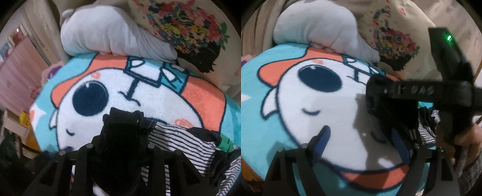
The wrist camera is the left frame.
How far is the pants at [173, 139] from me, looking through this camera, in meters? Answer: 0.117 m
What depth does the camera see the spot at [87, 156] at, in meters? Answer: 0.067 m
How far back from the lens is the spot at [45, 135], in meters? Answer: 0.182 m
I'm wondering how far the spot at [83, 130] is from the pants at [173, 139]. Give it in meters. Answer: 0.162 m
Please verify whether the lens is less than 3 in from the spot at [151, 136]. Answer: no
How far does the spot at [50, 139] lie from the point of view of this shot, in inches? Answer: 6.8 in
